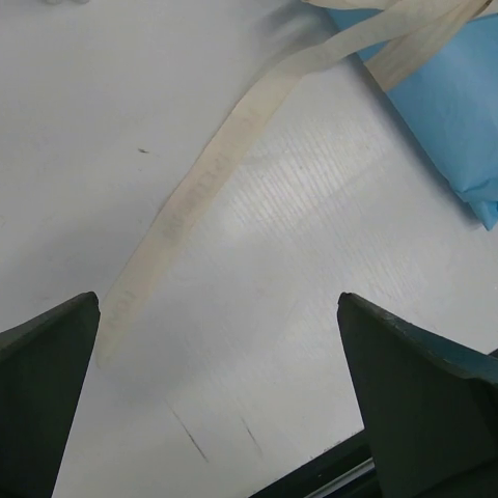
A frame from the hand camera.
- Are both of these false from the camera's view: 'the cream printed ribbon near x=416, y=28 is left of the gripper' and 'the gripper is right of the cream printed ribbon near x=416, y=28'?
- Yes
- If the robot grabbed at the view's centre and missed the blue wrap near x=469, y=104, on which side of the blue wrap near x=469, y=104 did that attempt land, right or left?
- Left
